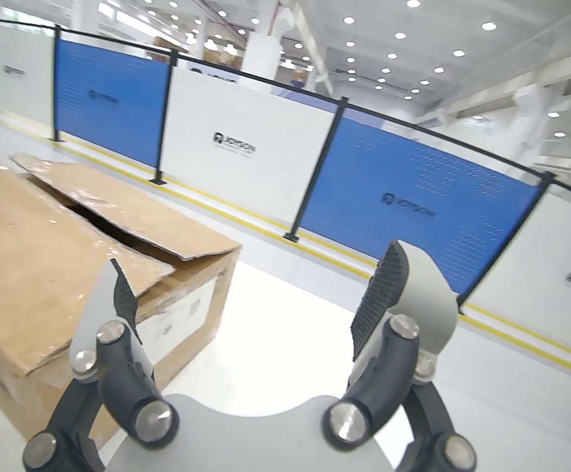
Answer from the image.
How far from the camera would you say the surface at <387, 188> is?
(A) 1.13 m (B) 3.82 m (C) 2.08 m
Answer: C
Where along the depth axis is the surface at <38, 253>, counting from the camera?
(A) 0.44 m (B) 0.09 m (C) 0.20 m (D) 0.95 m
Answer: C
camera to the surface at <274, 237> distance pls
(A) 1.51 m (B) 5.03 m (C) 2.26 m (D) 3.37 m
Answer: C
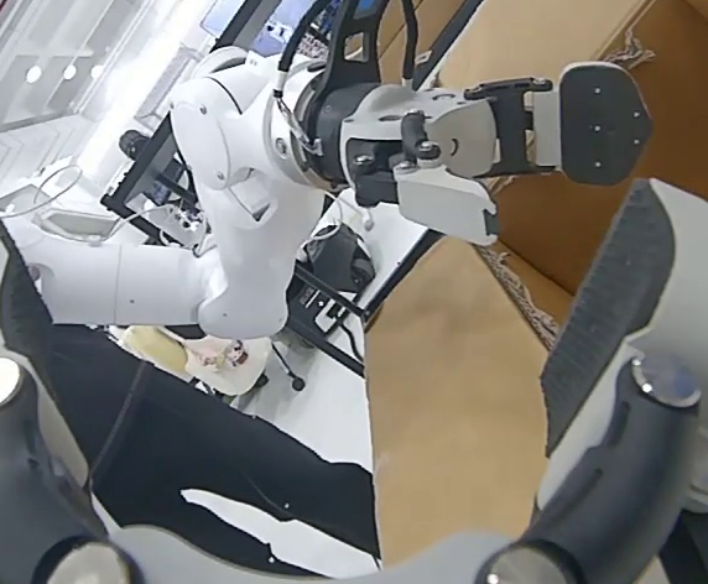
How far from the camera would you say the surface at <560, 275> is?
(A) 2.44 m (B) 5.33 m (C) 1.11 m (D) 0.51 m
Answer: D
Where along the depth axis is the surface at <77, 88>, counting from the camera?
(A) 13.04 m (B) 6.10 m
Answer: B
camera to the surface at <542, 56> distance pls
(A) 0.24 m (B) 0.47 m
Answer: B
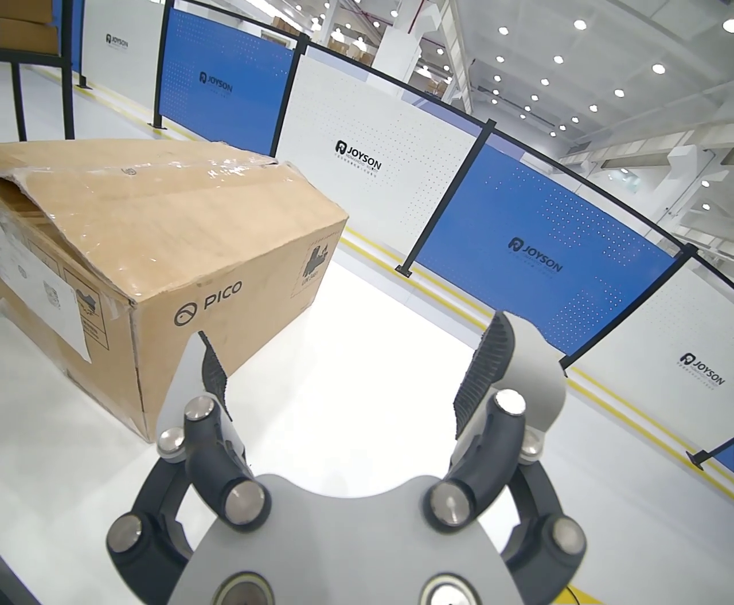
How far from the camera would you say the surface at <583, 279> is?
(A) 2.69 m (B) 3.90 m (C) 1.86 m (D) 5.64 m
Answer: C
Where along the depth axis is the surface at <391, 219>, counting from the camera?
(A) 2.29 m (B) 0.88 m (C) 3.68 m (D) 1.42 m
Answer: A
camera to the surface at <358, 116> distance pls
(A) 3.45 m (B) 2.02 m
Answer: B
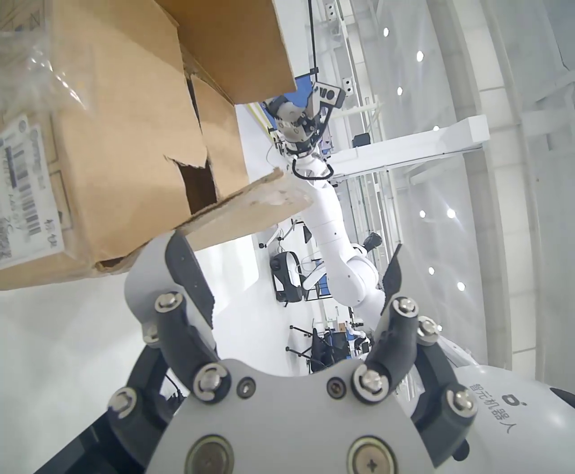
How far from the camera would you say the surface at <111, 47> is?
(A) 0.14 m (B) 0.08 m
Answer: A
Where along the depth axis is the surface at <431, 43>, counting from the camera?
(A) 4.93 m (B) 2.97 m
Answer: A
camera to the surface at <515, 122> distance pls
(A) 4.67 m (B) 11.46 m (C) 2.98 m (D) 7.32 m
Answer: A
